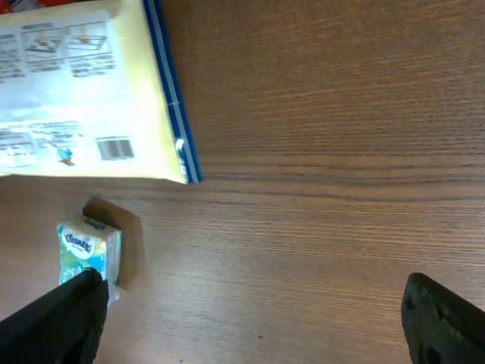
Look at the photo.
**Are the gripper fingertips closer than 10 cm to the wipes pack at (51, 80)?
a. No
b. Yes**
a. No

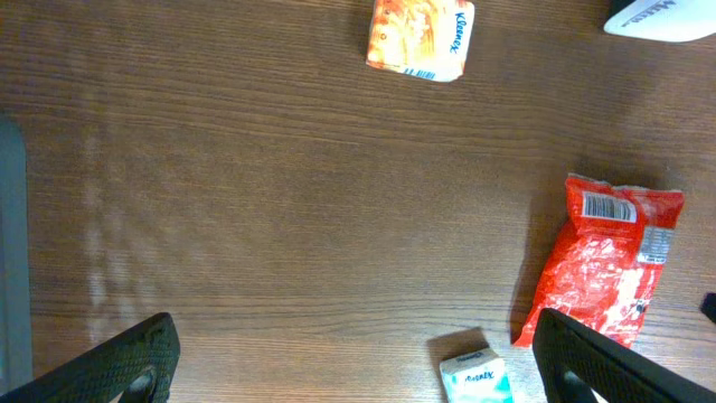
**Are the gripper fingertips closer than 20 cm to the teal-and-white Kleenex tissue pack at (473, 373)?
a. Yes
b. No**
b. No

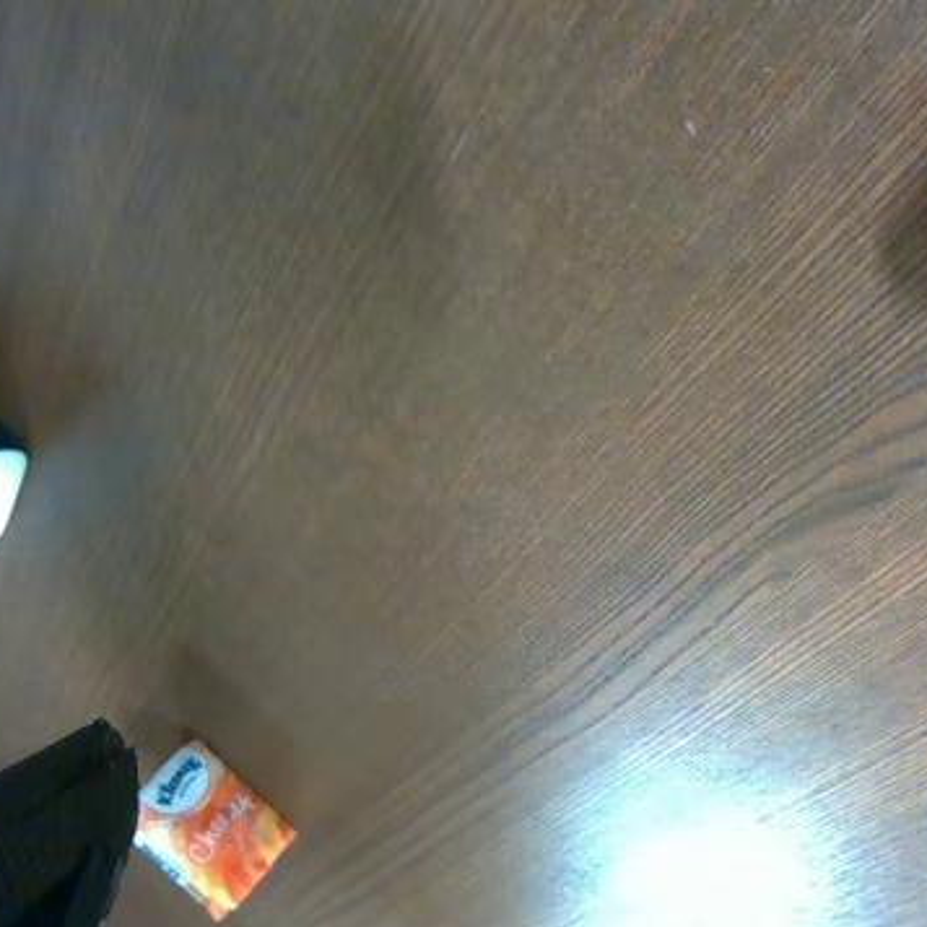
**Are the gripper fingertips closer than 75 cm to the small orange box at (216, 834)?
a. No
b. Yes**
b. Yes

